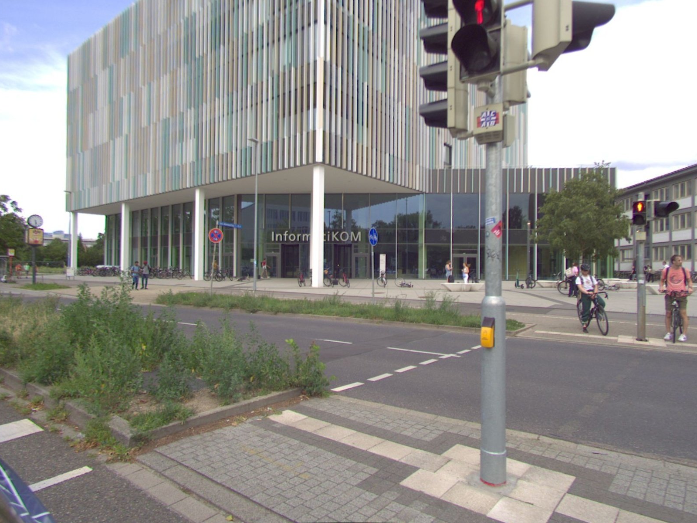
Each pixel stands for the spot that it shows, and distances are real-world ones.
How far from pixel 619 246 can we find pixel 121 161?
152 ft

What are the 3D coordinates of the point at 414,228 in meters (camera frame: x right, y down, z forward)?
(6.14, -2.97, 40.06)

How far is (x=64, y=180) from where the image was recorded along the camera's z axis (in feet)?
185

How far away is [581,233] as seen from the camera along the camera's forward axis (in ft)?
70.2

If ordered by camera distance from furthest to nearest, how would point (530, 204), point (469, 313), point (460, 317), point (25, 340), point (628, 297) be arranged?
1. point (530, 204)
2. point (628, 297)
3. point (469, 313)
4. point (460, 317)
5. point (25, 340)

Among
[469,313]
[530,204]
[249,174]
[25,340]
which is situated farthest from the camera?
[530,204]

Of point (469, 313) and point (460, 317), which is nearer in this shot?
point (460, 317)

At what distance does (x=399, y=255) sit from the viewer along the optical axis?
40.2 metres

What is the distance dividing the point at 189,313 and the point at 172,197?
3019 cm

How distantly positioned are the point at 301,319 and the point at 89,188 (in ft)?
163

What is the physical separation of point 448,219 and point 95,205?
40214mm

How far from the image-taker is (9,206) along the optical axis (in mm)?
57872

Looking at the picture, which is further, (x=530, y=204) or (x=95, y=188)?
(x=95, y=188)

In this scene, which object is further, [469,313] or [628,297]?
[628,297]

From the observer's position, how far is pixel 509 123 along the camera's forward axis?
273cm

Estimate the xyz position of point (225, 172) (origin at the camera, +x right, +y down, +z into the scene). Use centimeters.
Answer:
(-987, -698, 3511)

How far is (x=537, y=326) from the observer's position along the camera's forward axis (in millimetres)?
11297

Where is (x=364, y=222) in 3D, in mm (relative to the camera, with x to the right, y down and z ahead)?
(1527, -3527, 40397)

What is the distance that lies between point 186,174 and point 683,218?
51015mm

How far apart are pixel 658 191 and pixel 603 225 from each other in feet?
128

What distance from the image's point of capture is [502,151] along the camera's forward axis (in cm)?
282

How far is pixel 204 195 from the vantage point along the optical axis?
1640 inches

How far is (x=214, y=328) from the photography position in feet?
36.7
